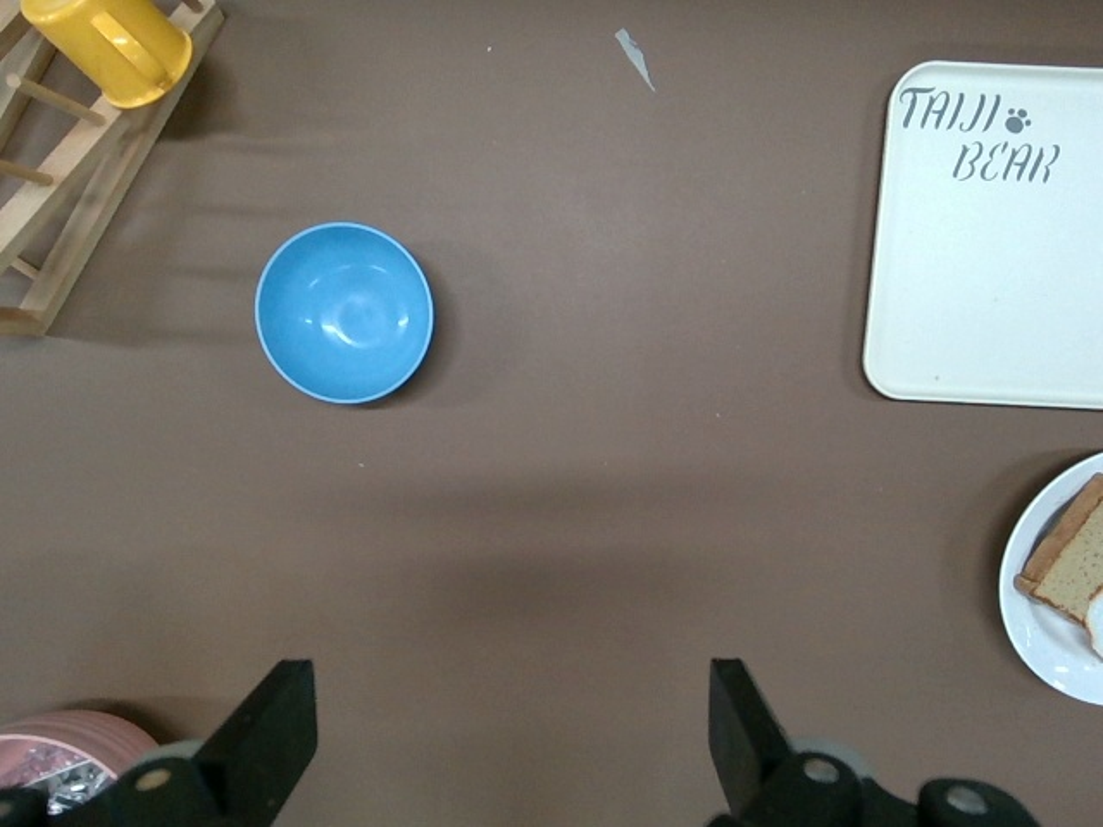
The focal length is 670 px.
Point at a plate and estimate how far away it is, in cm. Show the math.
Position in the image: (986, 279)
Opposite edges: (982, 401), (996, 64)
Span in pixels = √((996 - 982)² + (401 - 64)²) = 337 px
True span ≈ 26.5 cm
Depth = focal length · true span / span in pixels = 670 · 26.5 / 337 = 52.7 cm
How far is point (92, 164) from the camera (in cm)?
48.7
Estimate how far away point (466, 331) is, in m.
0.544
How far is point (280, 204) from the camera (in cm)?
53.3
